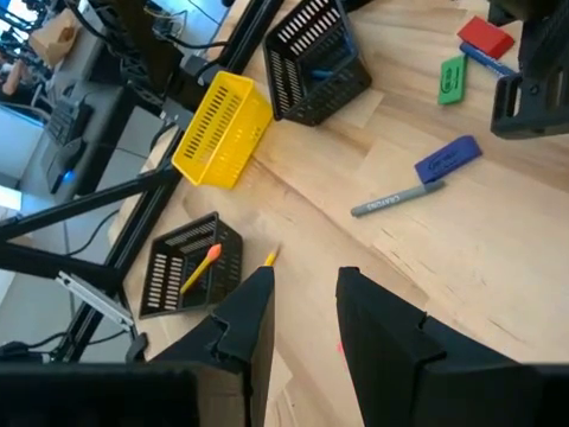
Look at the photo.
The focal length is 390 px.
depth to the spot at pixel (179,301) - 52.4 centimeters
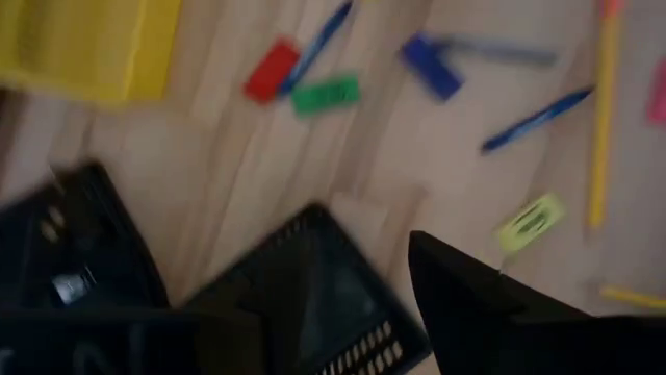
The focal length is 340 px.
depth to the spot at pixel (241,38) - 24.5 centimeters
